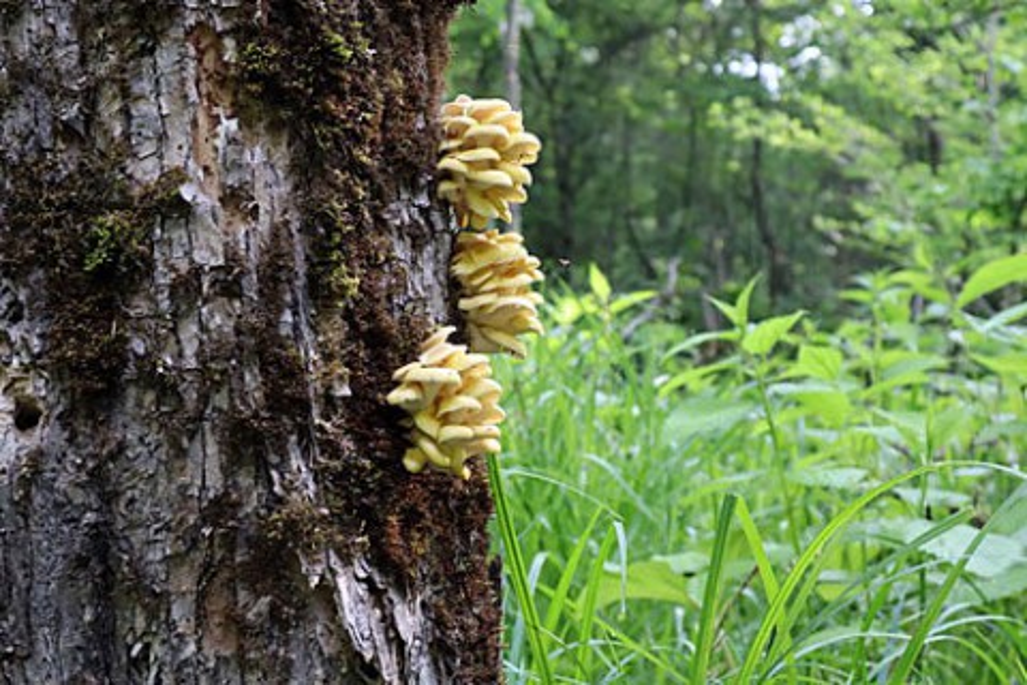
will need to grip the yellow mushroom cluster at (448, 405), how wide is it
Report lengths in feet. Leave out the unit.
0.3
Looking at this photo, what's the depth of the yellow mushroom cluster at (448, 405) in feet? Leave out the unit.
4.2
